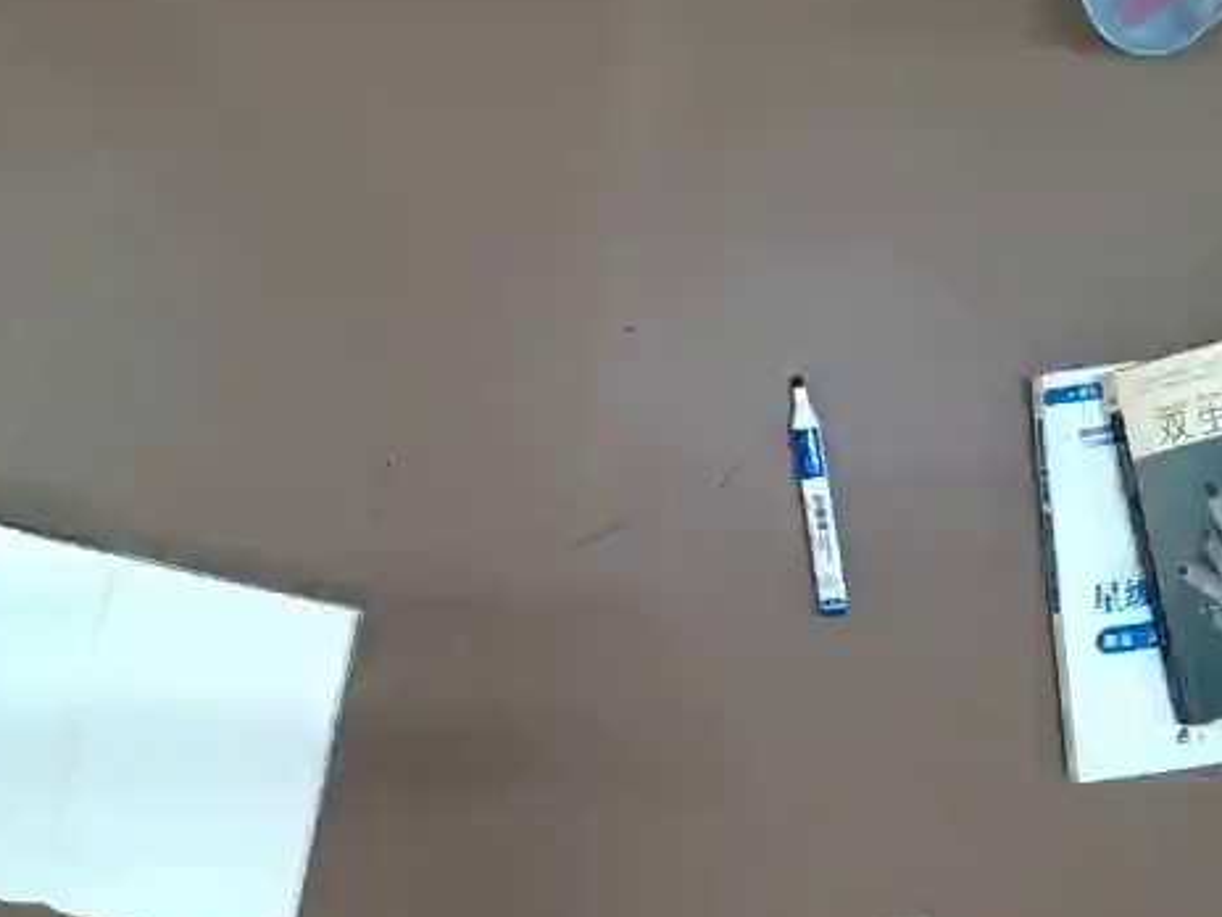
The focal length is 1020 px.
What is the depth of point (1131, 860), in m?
0.612
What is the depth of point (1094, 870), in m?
0.612
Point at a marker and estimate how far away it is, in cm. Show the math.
Pixel: (807, 428)
Edge pixels: (796, 377), (835, 611)
Size in pixels = sqrt((835 - 796)^2 + (611 - 377)^2) = 237 px
Actual size ≈ 13.5 cm
Distance = focal length * actual size / size in pixels = 1020 * 13.5 / 237 = 58.1 cm
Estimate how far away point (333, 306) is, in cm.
56.9
